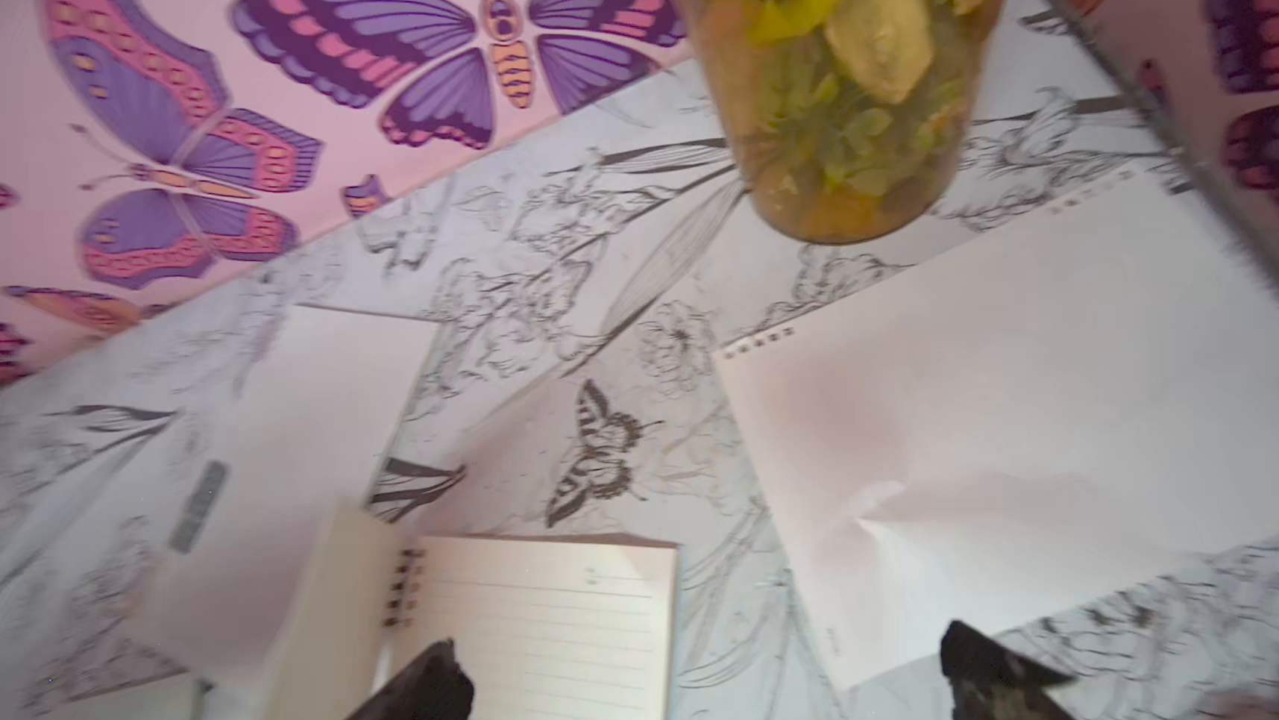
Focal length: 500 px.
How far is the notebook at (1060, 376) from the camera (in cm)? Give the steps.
Real span ≈ 18.1 cm
Opposite edges: (1005, 225), (1136, 583)
Span in the image = √((1136 − 1005)² + (583 − 225)²) = 381 px
Distance = focal length × real span / span in the image = 500 × 18.1 / 381 = 23.8 cm
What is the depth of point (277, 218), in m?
0.502
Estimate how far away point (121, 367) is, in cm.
52.3
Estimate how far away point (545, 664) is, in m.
0.285
